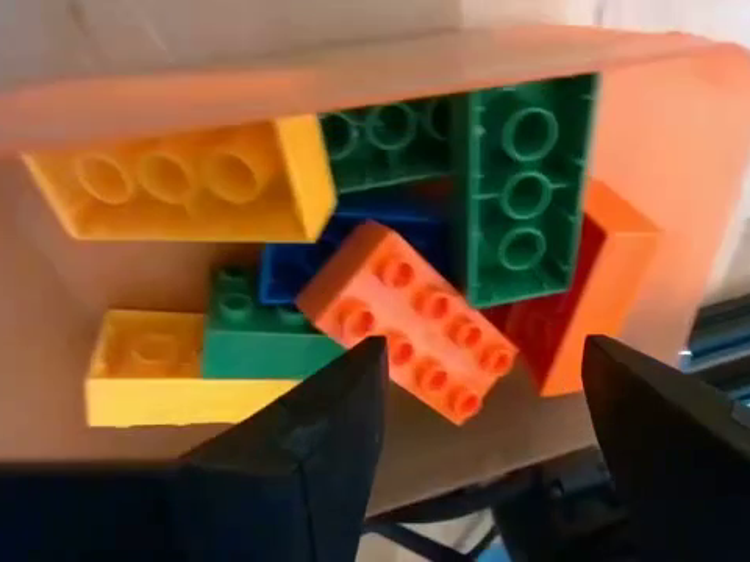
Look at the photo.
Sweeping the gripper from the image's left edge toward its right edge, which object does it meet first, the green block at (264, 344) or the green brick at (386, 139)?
The green block

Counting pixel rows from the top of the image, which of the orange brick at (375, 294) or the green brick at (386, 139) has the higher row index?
The orange brick

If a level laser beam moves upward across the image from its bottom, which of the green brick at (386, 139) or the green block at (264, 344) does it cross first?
The green block

